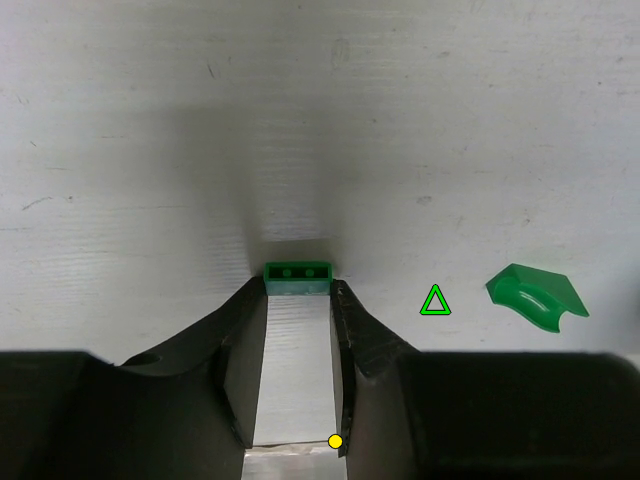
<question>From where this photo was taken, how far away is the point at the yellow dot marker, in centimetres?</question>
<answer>35.8</answer>
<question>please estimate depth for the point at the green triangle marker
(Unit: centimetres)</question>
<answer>17.1</answer>
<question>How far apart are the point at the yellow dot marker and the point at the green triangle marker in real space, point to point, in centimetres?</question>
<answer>24.7</answer>
